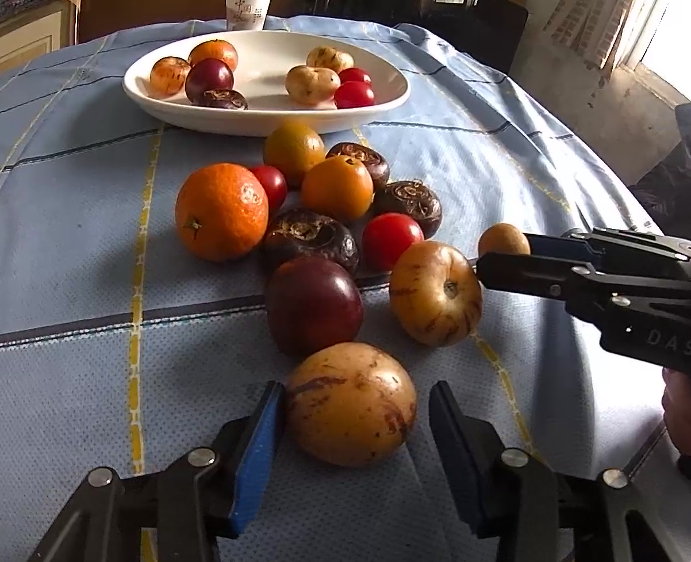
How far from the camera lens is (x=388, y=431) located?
0.333ft

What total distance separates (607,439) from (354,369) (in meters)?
0.146

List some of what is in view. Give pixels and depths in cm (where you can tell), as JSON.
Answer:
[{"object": "speckled yellow fruit", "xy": [350, 404], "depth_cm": 10.1}, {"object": "blue checked tablecloth", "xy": [46, 281]}]

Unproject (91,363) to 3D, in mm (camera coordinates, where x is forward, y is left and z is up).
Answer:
(121, 111, -34)

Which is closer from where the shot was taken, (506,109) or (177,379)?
(177,379)

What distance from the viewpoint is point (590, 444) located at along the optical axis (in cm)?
12.8

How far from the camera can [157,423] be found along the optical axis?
0.374 feet

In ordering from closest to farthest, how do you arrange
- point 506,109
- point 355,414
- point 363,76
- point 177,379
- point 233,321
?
1. point 355,414
2. point 177,379
3. point 233,321
4. point 363,76
5. point 506,109

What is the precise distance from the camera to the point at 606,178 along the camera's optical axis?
34.7cm

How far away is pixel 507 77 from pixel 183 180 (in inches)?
21.06

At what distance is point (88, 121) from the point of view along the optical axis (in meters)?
0.232

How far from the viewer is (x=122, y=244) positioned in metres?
0.163

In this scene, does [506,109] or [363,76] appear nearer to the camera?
[363,76]

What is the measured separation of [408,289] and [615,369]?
151mm

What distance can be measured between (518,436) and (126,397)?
0.548ft

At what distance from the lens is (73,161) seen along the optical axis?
0.648 feet

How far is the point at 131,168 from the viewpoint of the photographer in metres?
0.200

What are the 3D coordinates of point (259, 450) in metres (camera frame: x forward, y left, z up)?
(0.082, 0.023, -0.044)
